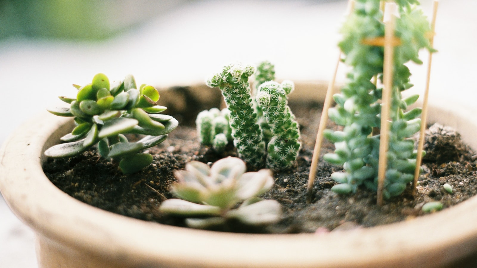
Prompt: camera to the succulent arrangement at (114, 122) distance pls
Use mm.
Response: 298 mm

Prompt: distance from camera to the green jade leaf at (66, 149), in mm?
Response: 310 mm

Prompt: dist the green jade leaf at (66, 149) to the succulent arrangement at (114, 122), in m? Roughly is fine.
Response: 0.04 m

